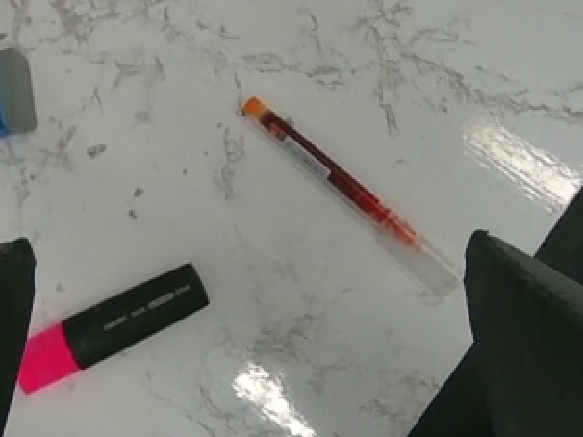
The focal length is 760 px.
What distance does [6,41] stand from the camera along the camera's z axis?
416 mm

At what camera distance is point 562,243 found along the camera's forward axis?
383mm

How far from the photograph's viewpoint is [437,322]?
1.257 ft

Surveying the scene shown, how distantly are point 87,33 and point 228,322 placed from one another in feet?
0.584

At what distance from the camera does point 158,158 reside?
1.319 feet

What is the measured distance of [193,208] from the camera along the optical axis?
0.398 meters

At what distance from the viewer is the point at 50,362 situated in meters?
0.380

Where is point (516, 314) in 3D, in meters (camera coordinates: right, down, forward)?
(0.035, 0.015, 0.123)

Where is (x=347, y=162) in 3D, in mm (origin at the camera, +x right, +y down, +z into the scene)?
(29, -29, 394)

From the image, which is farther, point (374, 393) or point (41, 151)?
point (41, 151)

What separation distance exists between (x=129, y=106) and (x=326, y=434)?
19.9 centimetres

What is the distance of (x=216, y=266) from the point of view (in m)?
0.394

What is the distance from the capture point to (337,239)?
391 mm

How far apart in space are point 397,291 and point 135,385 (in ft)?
0.466

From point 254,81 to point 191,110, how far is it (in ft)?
0.123

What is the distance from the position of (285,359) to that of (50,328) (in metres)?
0.121

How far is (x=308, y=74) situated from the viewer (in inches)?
15.76

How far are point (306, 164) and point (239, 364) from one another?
0.354ft

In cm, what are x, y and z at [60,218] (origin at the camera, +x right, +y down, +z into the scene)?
(-12.5, 0.0, 40.3)
